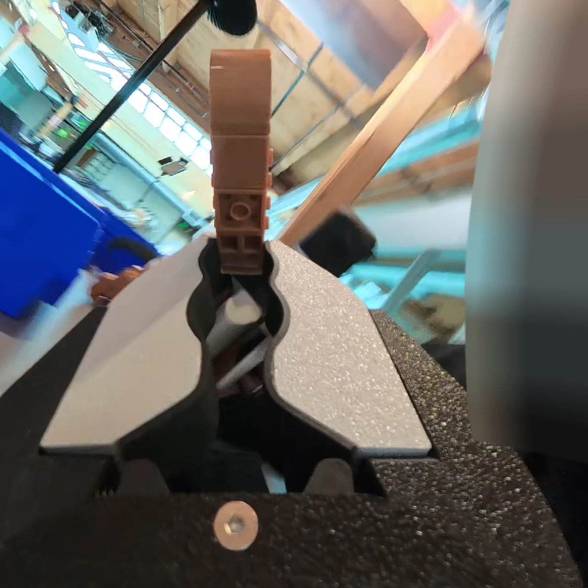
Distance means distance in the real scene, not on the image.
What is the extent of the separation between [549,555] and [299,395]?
1.57 inches

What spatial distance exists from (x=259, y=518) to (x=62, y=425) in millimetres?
38

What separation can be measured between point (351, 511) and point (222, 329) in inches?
7.14

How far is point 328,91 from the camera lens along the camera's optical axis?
12.806ft

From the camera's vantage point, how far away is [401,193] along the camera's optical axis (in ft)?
14.771

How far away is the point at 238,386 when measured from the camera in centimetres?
21.4

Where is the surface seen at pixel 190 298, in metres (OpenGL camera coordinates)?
(-0.027, -0.001, -0.093)

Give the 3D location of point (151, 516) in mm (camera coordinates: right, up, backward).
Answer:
(-20, -30, -49)

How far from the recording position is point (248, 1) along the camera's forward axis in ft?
4.541

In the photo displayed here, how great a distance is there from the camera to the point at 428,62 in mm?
1959

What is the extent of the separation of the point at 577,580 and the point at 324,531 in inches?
1.30

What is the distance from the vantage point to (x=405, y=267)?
447.9cm

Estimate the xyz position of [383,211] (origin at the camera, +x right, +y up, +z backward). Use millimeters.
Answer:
(1028, 1001, -4528)

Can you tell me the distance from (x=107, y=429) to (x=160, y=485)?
0.015 metres

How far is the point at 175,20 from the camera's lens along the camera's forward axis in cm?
459.7

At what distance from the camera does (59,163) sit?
1.294m

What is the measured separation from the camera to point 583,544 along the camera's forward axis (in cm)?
24.0

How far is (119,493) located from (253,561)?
22mm
